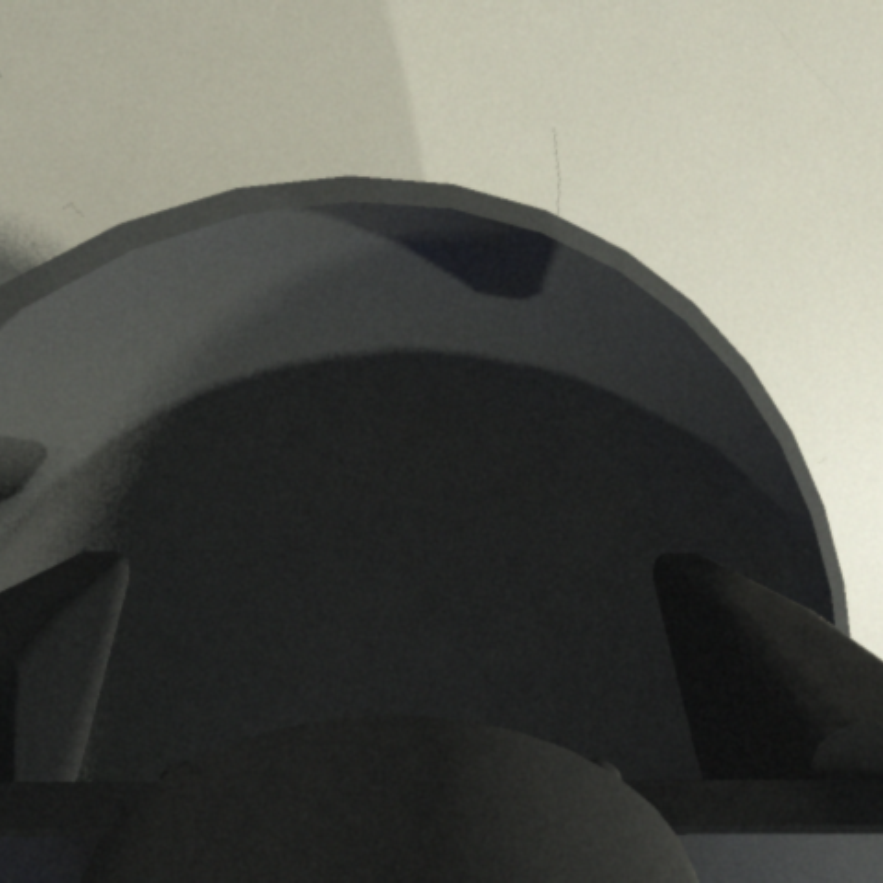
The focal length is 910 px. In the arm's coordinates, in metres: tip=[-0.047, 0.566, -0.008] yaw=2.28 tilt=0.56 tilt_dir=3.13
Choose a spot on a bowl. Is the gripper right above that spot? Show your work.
Bowl: pixel (271, 497)
Going straight down, the gripper lands at: (309, 526)
Error right in the image ≈ -0.008 m
Error up in the image ≈ 0.006 m
Image right, in the arm's axes = (cos(yaw), sin(yaw)) = (cos(2.28), sin(2.28)) = (-0.651, 0.759)
Image up, in the arm's axes = (-sin(yaw), cos(yaw)) = (-0.759, -0.651)
Move = error right × image right + error up × image up = -0.008 × (-0.651, 0.759) + 0.006 × (-0.759, -0.651) = (0.001, -0.010) m
New position = tip + move = (-0.047, 0.566) + (0.001, -0.010) = (-0.046, 0.556) m
Length of the move = √(0.001² + (-0.010)²) = 0.010 m
Lined up (within 0.02 m)? 0.010 < 0.02, so yes
